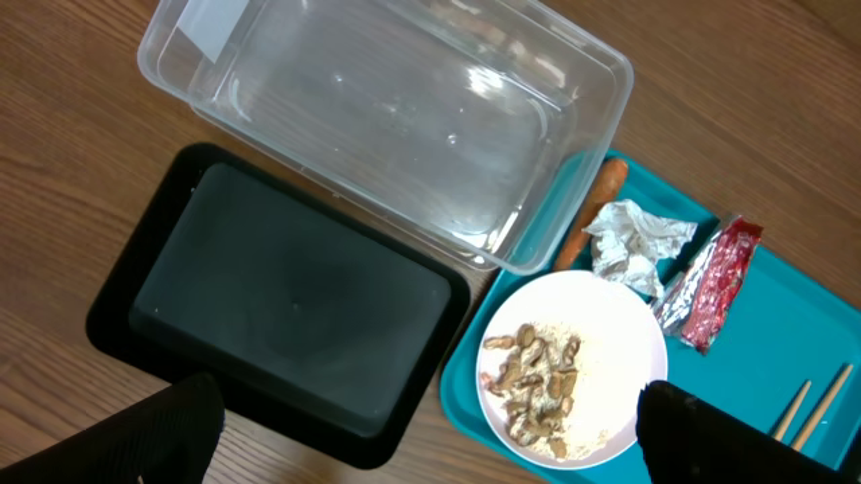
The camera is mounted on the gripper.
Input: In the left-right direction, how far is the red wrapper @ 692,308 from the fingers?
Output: Right by 24.4 centimeters
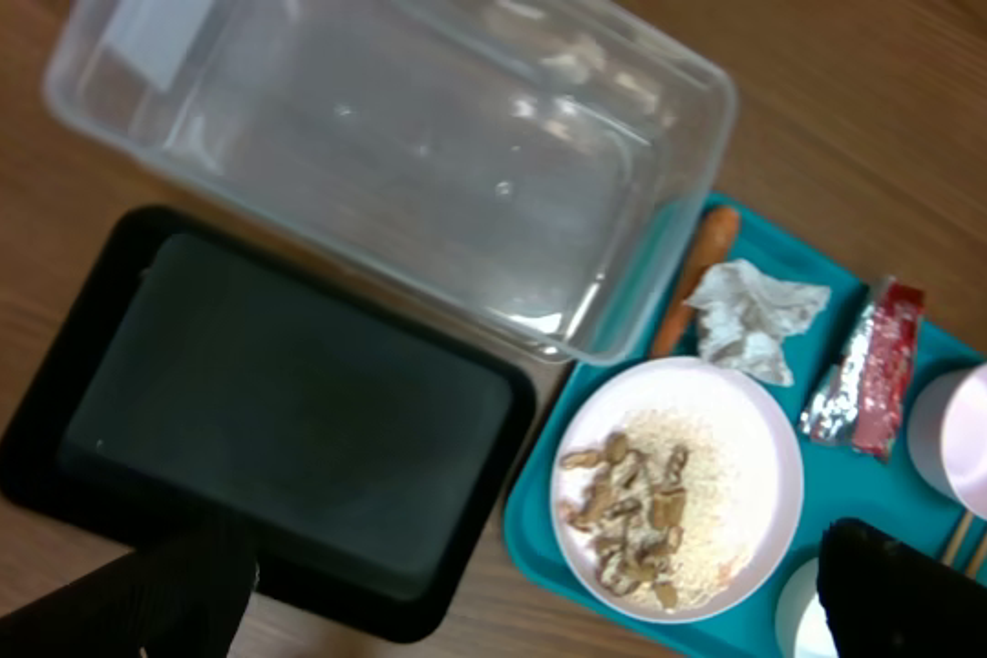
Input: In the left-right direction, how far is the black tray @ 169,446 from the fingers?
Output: Left by 23.2 centimeters
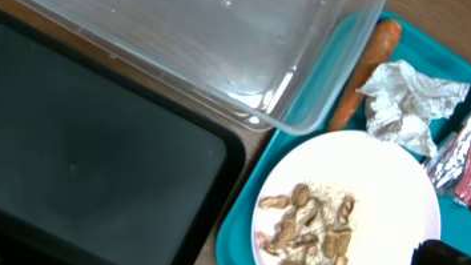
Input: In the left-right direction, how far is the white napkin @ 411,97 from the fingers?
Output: Right by 18.4 centimeters
